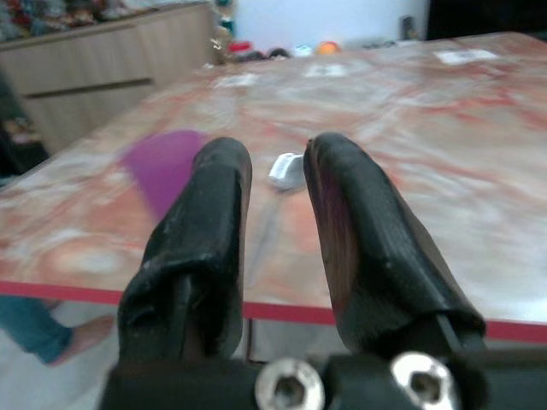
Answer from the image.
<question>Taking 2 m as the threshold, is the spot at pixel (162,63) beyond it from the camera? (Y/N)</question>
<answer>N</answer>
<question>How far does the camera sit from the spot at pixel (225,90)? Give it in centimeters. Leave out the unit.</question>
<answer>78.0</answer>
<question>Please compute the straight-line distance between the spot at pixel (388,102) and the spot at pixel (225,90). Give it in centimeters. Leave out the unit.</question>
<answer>38.4</answer>
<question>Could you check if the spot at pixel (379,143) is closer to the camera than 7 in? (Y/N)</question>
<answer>N</answer>
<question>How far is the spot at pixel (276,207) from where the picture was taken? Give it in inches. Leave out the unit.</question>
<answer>13.2</answer>
